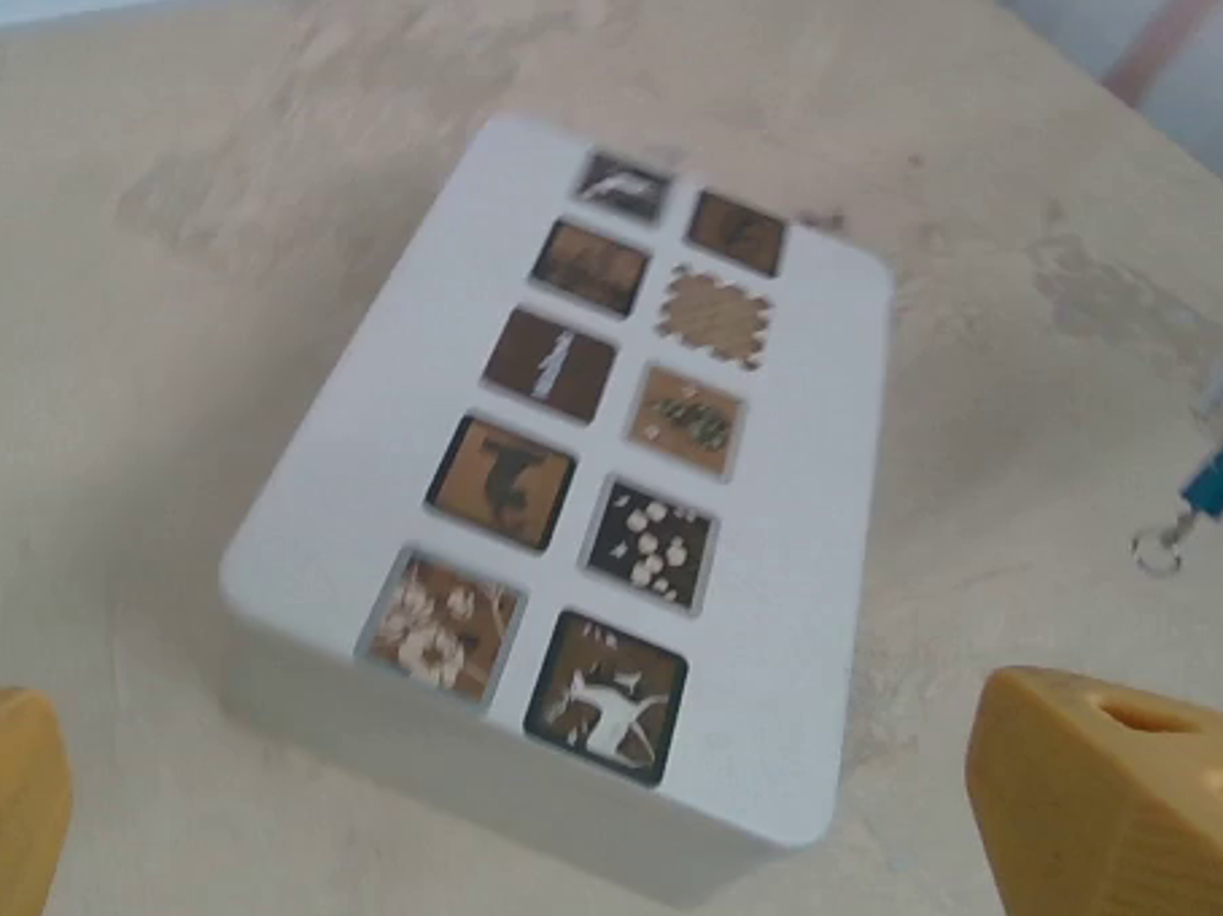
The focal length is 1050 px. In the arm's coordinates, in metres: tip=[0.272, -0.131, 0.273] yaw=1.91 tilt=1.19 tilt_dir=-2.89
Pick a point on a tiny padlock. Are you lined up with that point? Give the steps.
Tiny padlock: at (1216, 480)
Spot straight below the gripper: below the picture
Offset right in the picture ≈ 0.264 m
Offset up in the picture ≈ 0.153 m
Picture right, in the arm's axes = (cos(yaw), sin(yaw)) = (cos(1.91), sin(1.91)) = (-0.333, 0.943)
Picture up, in the arm's axes = (-sin(yaw), cos(yaw)) = (-0.943, -0.333)
Move = offset right · picture right + offset up · picture up = 0.264 · (-0.333, 0.943) + 0.153 · (-0.943, -0.333) = (-0.232, 0.198) m
New position = tip + move = (0.272, -0.131) + (-0.232, 0.198) = (0.040, 0.067) m
Length of the move = √((-0.232)² + 0.198²) = 0.305 m
Lined up (within 0.02 m)? 0.305 ≥ 0.02, so no
